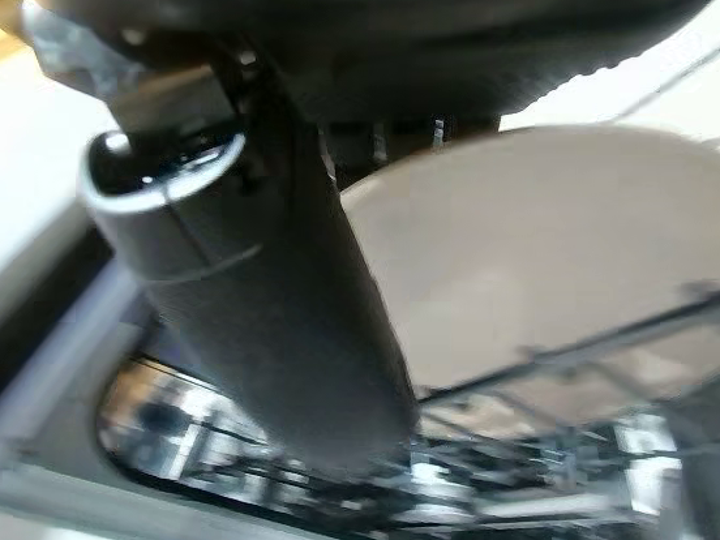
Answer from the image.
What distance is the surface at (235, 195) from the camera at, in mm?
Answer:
Approximately 50 mm.
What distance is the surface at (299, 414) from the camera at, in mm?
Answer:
Approximately 77 mm.
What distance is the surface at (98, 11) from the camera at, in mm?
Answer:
Approximately 44 mm.
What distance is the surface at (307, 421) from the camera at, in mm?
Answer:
Approximately 79 mm.
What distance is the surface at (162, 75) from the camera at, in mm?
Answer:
Approximately 48 mm.
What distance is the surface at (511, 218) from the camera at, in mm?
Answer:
Approximately 110 mm.
